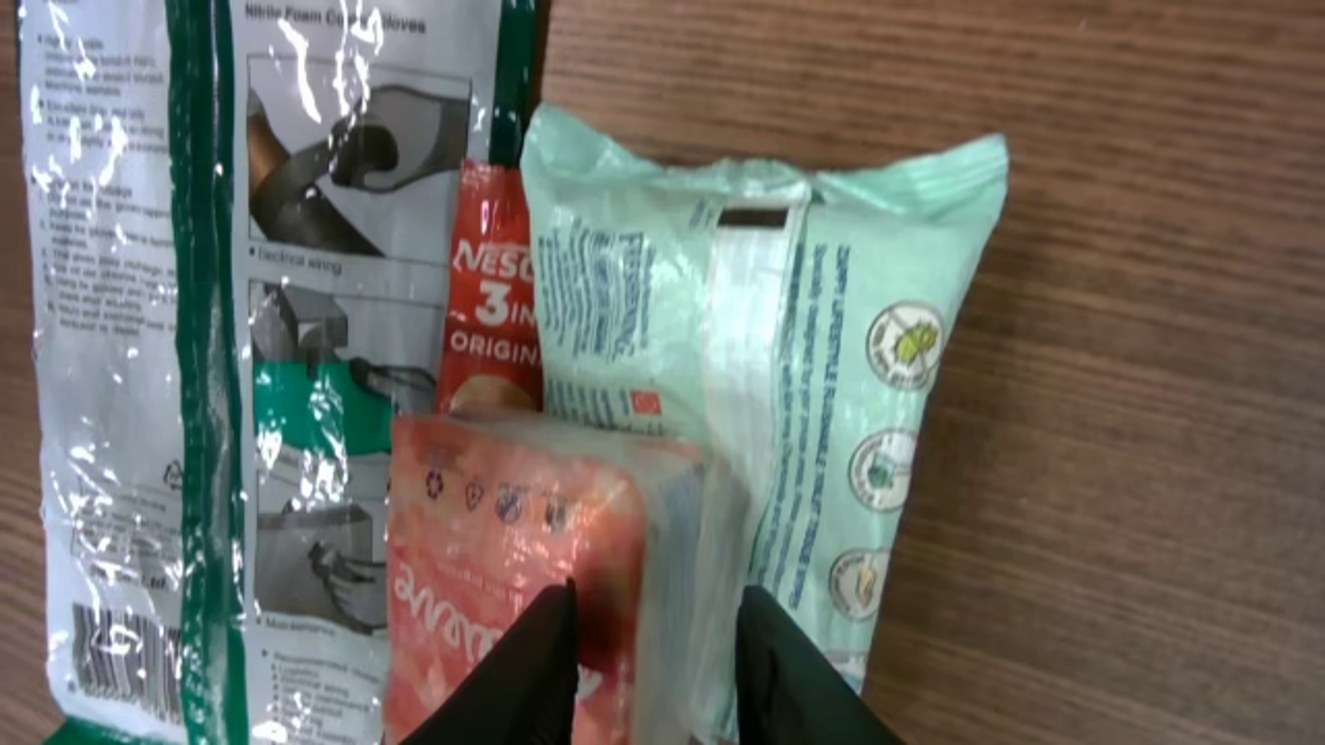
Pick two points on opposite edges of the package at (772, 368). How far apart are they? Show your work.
Actual size ≈ 6.9 cm
Edges: (536, 299), (922, 412)
Apparent size = sqrt((922 - 536)^2 + (412 - 299)^2) = 402 px
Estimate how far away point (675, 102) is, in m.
0.14
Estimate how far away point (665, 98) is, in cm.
13.8
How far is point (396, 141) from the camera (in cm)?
13.9
